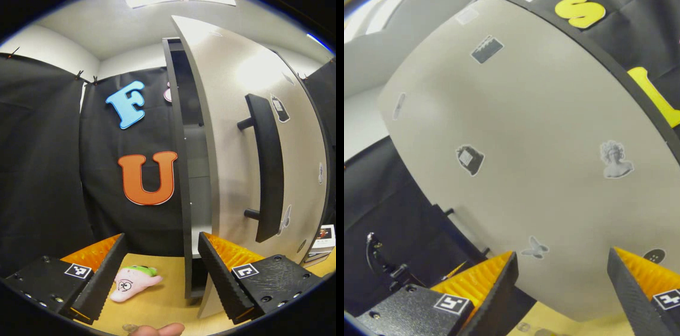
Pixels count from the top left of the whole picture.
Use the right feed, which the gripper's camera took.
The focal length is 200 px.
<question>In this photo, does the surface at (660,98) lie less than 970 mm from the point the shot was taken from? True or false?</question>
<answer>true</answer>
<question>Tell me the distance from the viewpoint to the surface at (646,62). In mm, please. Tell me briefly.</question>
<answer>Somewhere near 470 mm.</answer>
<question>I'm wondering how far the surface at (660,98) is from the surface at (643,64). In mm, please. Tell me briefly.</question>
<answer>Looks like 166 mm.</answer>
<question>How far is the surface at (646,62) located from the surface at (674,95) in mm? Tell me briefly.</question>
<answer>176 mm or so.</answer>
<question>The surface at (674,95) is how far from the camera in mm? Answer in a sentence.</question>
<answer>It's roughly 440 mm from the lens.</answer>
